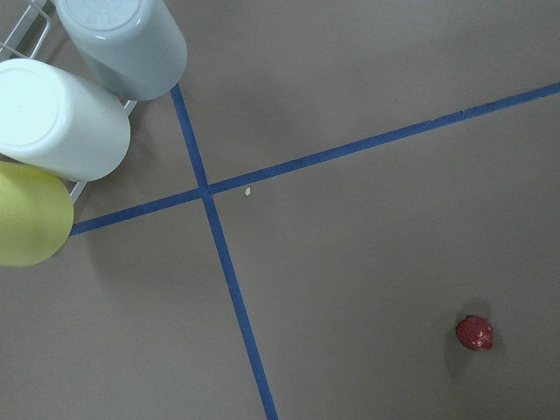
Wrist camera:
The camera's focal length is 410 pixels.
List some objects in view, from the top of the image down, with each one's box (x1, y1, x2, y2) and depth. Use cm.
1. white cup: [56, 0, 187, 101]; 26.1 cm
2. white wire rack: [0, 0, 137, 204]; 36.7 cm
3. white cup: [0, 59, 130, 181]; 24.1 cm
4. yellow cup: [0, 162, 74, 267]; 26.6 cm
5. red berry: [456, 316, 494, 351]; 37.4 cm

